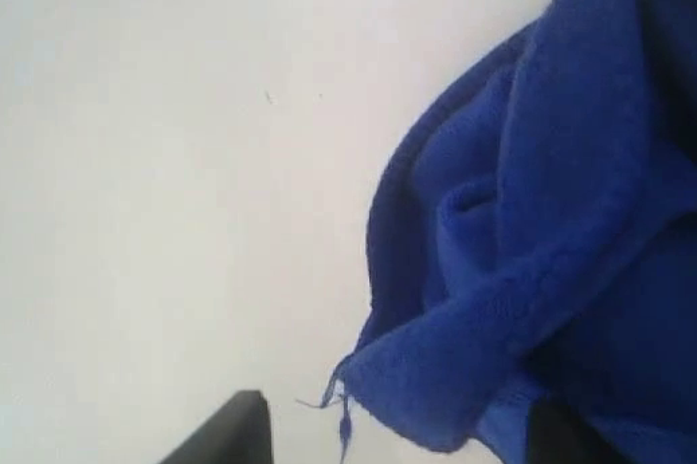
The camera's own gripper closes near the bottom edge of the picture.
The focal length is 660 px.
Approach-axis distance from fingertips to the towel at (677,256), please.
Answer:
3.5 centimetres
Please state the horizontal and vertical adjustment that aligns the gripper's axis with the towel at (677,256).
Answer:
right by 6.2 centimetres, up by 2.4 centimetres
